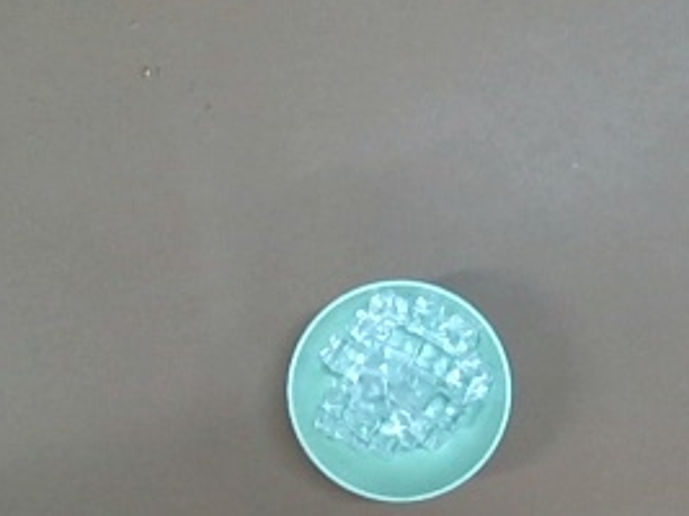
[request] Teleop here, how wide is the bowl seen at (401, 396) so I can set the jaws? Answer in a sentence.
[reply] My estimate is 13.6 cm.
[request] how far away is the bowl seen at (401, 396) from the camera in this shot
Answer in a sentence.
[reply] I'd say 62.5 cm.
